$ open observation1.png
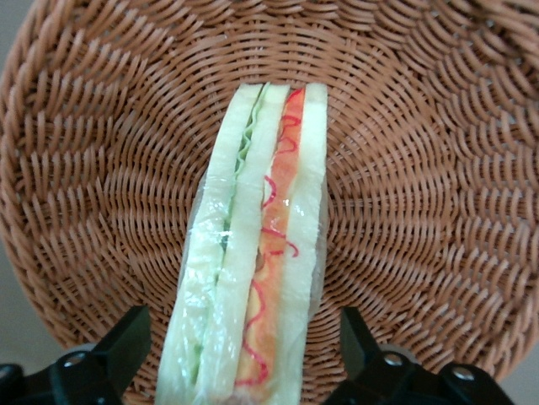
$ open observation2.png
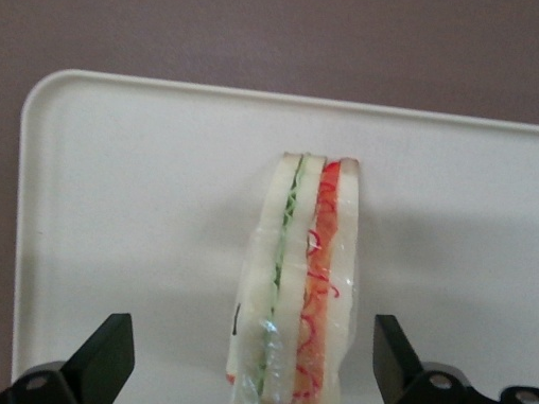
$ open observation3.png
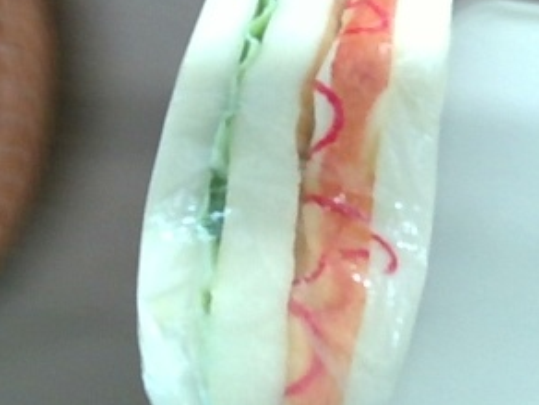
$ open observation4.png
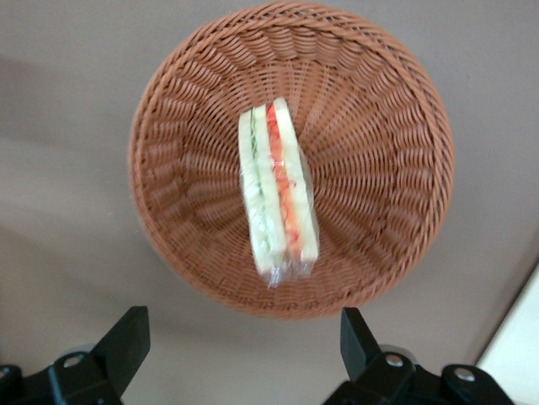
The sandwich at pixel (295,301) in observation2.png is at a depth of 16.8 centimetres.
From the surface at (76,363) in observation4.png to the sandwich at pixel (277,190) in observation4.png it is 17.9 centimetres.
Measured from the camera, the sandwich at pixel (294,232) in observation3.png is 11.9 centimetres away.
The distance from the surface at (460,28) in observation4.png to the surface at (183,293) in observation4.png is 40.6 centimetres.
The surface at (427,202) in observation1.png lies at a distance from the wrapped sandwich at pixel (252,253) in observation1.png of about 12.2 centimetres.
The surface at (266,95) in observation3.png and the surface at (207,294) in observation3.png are 3.6 centimetres apart.
